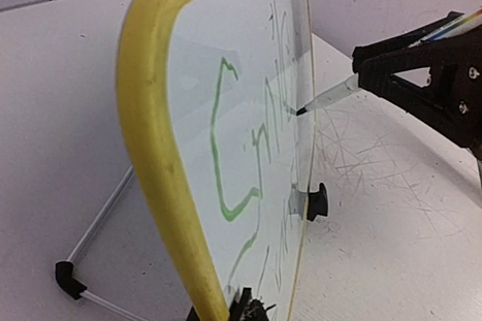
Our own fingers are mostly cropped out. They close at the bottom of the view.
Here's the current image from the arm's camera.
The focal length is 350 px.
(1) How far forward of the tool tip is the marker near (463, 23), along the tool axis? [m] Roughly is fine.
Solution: 0.11 m
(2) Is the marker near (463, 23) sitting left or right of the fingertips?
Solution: right
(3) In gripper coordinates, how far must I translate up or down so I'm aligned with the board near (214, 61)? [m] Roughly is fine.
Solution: up: 0.07 m
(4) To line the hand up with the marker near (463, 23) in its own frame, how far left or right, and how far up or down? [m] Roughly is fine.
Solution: right: 0.13 m, up: 0.07 m
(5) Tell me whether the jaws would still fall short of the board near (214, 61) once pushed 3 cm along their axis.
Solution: nope
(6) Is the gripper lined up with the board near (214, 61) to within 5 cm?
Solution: nope
